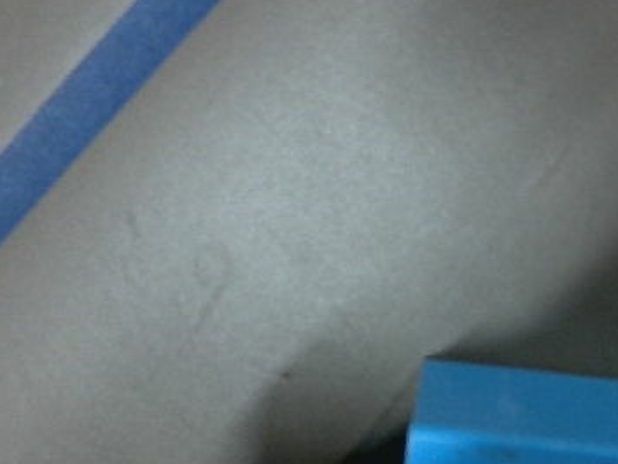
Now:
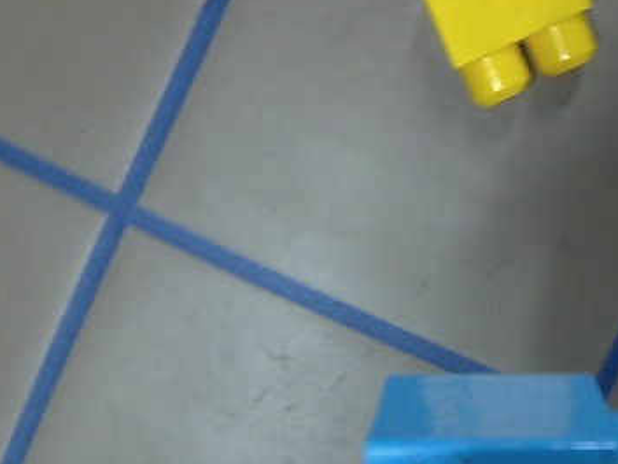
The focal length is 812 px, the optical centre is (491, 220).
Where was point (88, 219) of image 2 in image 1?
out of view
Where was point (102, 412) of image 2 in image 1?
[186, 253]
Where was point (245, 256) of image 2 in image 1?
out of view
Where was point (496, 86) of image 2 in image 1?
out of view
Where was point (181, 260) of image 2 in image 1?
out of view
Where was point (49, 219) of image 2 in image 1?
out of view
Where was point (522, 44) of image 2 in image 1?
out of view
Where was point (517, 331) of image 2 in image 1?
out of view
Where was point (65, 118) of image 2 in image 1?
out of view
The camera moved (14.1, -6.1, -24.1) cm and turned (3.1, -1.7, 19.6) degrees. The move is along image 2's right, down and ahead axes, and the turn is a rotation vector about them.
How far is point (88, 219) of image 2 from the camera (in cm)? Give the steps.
Same point in image 1: out of view, so can't triangulate
Depth ≈ 37.5 cm
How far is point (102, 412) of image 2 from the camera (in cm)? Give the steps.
Same point in image 1: (186, 253)
Lens distortion: small
Corrected for the turn = (186, 253) rotated by (-3.1, 1.7, -19.6) degrees = (247, 392)
Disparity in x = 247 − 102 = 145 px
Pixels from centre = 247 − 491 = -244 px
Depth = (focal length × move right − pixels from centre × move ahead) ÷ disparity = (812 × 14.1 − (-244) × (-24.1)) ÷ 145 = (11449.2 − 5880.4) ÷ 145 = 5568.8 ÷ 145 = 38.4 cm
